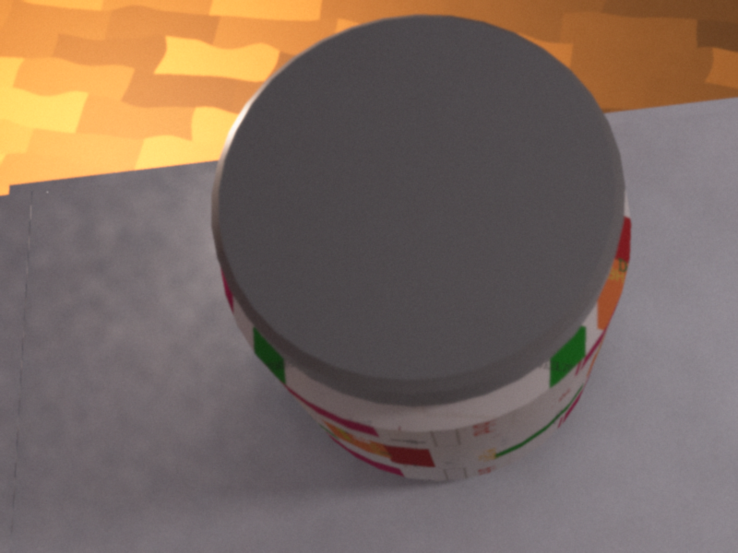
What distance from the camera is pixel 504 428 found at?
0.196 m

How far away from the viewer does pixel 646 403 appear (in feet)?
0.832

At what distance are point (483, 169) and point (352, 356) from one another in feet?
0.140

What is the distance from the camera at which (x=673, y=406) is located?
252 millimetres

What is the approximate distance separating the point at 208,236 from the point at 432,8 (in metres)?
0.608

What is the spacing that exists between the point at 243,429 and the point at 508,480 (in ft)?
0.242

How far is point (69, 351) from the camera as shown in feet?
0.915

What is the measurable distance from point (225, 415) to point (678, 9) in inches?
26.66

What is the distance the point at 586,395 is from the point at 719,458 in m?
0.037

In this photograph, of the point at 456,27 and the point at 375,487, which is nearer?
the point at 456,27

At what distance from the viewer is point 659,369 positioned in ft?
0.841

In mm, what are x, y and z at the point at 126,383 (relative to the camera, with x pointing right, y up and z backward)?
(-69, -31, -273)

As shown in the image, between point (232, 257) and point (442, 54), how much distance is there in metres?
0.057

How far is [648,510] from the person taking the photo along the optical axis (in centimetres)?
24.4

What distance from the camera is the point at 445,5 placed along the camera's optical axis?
2.761 ft

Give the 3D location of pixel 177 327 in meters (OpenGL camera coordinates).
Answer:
(-0.056, -0.015, -0.277)

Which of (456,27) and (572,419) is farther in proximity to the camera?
(572,419)

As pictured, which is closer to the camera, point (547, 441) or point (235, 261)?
point (235, 261)

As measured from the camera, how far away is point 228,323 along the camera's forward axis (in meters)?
0.276

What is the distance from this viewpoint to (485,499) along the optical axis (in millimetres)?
250

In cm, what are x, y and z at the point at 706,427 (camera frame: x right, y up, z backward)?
(8.8, -3.9, -25.0)
